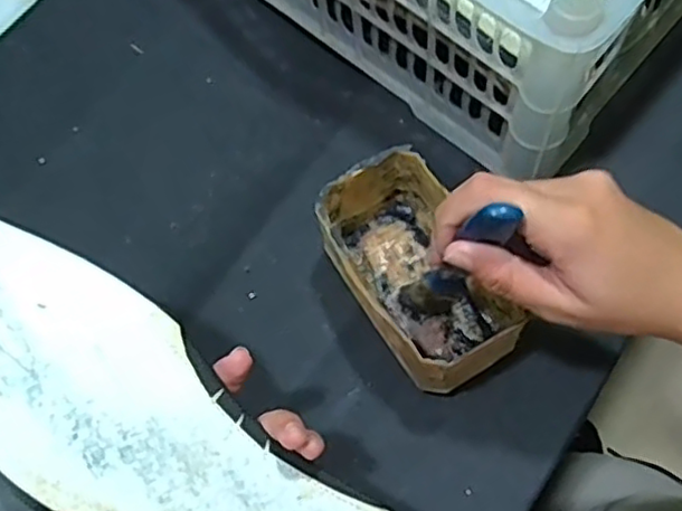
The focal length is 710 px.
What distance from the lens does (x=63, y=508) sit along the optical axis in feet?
0.964

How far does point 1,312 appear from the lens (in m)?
0.307

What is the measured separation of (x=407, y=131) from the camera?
474 mm

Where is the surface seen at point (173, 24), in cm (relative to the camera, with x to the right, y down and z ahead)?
(-11.5, -16.0, 52.1)

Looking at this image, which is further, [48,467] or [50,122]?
[50,122]

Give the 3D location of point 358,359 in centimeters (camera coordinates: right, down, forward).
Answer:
(1.1, 6.3, 42.0)

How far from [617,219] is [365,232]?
0.194m

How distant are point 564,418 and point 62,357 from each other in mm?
264

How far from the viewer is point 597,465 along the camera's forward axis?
667 mm

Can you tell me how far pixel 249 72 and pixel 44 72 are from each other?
0.446ft

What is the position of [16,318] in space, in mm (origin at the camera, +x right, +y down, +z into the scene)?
(-135, 27, 308)

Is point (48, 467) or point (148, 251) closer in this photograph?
point (48, 467)

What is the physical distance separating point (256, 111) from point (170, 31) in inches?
3.24

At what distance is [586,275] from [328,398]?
18.9cm

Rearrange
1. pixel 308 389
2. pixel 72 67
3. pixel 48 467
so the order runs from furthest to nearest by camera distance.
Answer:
pixel 72 67 > pixel 308 389 > pixel 48 467

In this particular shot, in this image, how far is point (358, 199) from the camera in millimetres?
418

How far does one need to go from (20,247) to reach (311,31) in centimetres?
27.4

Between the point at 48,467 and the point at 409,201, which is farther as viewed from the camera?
the point at 409,201

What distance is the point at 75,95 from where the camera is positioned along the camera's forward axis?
50.4cm

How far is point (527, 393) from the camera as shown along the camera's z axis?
1.304 ft

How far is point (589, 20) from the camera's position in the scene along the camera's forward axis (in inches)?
12.70

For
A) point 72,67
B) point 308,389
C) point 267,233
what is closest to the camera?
point 308,389

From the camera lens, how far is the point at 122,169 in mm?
496
